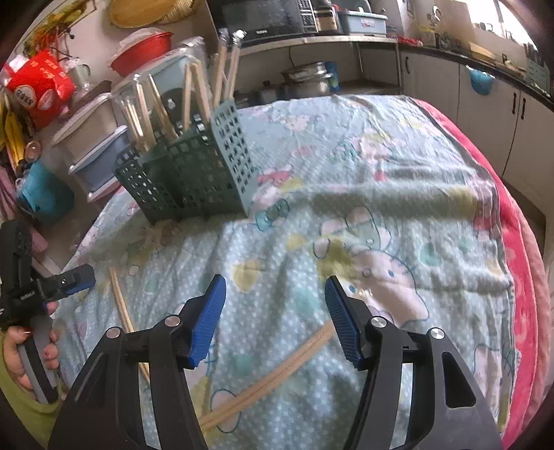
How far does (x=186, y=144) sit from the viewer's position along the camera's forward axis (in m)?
0.188

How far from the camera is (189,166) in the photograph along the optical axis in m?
0.208

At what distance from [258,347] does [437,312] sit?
141 millimetres

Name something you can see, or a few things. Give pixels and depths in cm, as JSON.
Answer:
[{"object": "holder", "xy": [194, 173], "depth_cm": 21.5}]

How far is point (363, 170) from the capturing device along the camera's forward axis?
0.245 metres

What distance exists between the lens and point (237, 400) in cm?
11.3

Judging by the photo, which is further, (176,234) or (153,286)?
(176,234)

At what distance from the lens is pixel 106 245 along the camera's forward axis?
0.295 meters

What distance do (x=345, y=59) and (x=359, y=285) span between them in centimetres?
164.8

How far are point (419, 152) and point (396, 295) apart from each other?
235mm

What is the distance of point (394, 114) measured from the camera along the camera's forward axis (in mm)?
358

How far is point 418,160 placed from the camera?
23.7 cm

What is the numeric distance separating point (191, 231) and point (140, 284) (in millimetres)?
95

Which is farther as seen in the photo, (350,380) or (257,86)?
(257,86)

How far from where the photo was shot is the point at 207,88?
140mm

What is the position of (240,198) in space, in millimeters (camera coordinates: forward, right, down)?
(231, -38, -32)

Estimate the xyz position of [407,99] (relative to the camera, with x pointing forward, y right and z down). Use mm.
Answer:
(412, 357, -345)

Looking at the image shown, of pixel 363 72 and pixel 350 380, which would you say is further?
pixel 363 72
